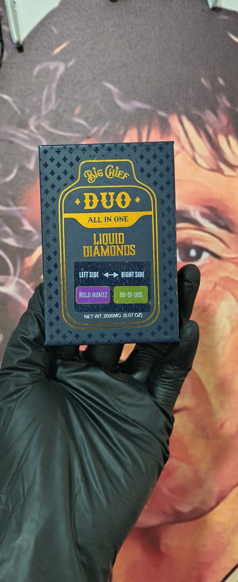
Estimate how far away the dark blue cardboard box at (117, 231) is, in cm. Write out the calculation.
Endpoints: (108, 143), (108, 344)
Real size ≈ 12.7 cm
Apparent size = 344 - 143 = 201 px
Focal length ≈ 360 px
Distance from the camera = focal length × real size / apparent size = 360 × 12.7 / 201 = 22.7 cm
